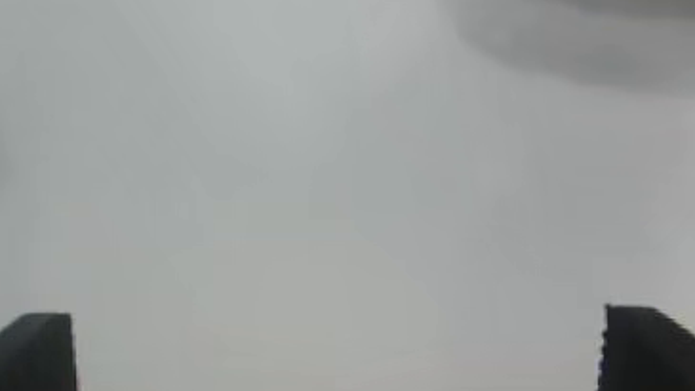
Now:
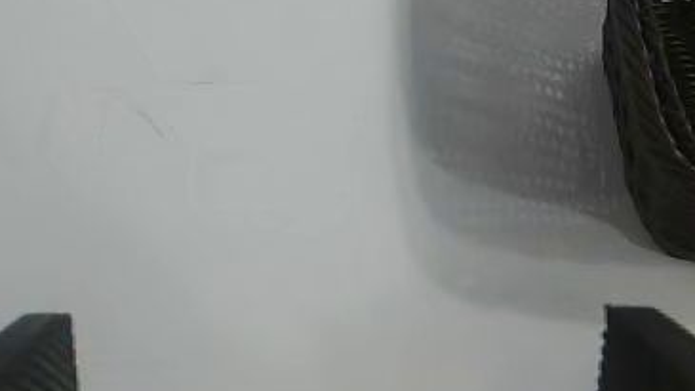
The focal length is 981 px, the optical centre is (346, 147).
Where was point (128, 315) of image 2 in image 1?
[111, 74]
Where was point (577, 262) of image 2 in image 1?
[635, 18]
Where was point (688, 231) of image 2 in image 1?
out of view
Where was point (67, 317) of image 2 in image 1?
[41, 75]
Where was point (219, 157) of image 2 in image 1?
out of view
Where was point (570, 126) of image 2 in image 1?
out of view
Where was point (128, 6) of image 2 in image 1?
out of view
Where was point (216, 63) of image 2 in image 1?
out of view
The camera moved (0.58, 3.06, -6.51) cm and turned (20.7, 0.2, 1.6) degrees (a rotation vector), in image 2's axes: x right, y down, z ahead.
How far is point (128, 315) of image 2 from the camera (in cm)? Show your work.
In image 1: (111, 74)
Lens distortion: small
Without the rotation = (111, 74) rotated by (-20.7, -0.2, -1.6) degrees = (101, 444)
Shift in y = 444 - 315 = 129 px
Pixels from centre = 444 - 147 = 297 px
Depth = (focal length * move down - pixels from centre * move ahead) / shift = (981 * 3.06 - 297 * (-6.51)) / 129 = (3001.86 - (-1933.47)) / 129 = 4935.33 / 129 = 38.3 cm
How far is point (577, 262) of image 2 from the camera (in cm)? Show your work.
In image 1: (635, 18)
Lens distortion: small
Without the rotation = (635, 18) rotated by (-20.7, -0.2, -1.6) degrees = (637, 369)
Shift in y = 369 - 262 = 107 px
Pixels from centre = 369 - 147 = 222 px
Depth = (focal length * move down - pixels from centre * move ahead) / shift = (981 * 3.06 - 222 * (-6.51)) / 107 = (3001.86 - (-1445.22)) / 107 = 4447.08 / 107 = 41.6 cm
